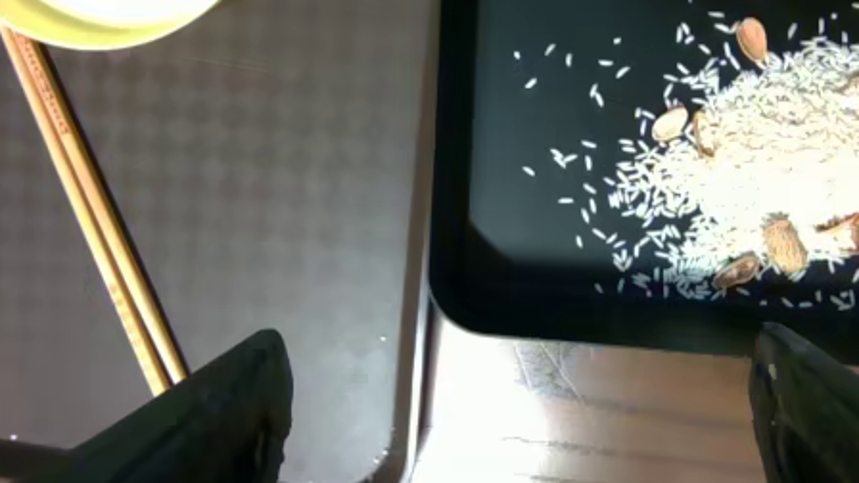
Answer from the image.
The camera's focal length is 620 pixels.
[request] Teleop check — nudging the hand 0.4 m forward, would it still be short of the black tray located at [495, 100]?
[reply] no
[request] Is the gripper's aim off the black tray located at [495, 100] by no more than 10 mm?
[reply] no
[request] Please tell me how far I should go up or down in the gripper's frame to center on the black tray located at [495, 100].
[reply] 0.026 m down
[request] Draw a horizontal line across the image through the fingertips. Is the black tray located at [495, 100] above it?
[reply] yes
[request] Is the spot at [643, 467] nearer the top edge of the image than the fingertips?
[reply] no
